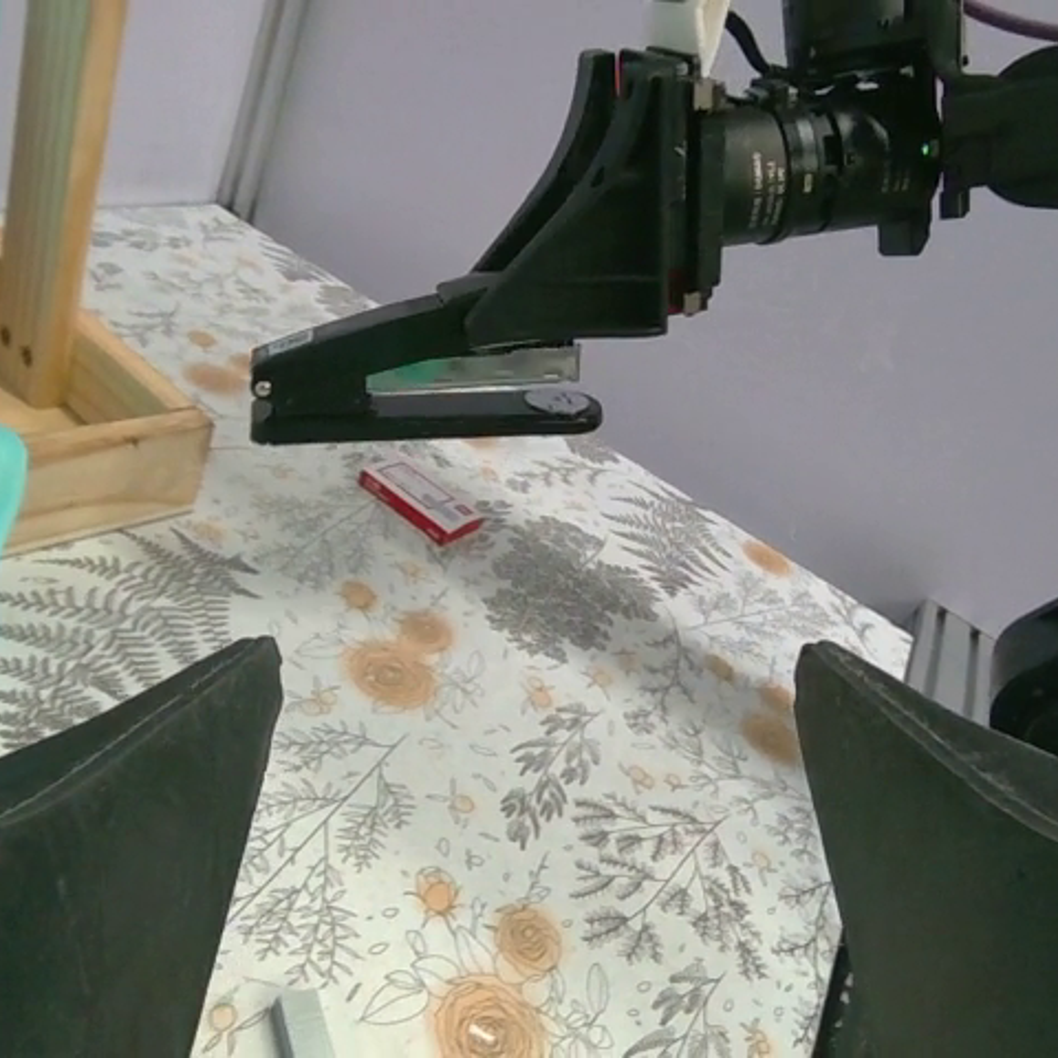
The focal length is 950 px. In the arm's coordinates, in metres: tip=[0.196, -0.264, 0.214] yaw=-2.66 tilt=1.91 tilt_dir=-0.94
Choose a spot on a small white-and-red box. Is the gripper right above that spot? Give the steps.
Small white-and-red box: at (441, 516)
Where the gripper would land: below the image
Gap right in the image ~ 0.008 m
Gap up in the image ~ 0.377 m
Image right, in the arm's axes = (cos(yaw), sin(yaw)) = (cos(-2.66), sin(-2.66)) = (-0.886, -0.463)
Image up, in the arm's axes = (-sin(yaw), cos(yaw)) = (0.463, -0.886)
Move = gap right * image right + gap up * image up = 0.008 * (-0.886, -0.463) + 0.377 * (0.463, -0.886) = (0.167, -0.338) m
New position = tip + move = (0.196, -0.264) + (0.167, -0.338) = (0.363, -0.602) m
Length of the move = sqrt(0.167**2 + (-0.338)**2) = 0.377 m
Lined up (within 0.02 m)? 0.377 >= 0.02, so no
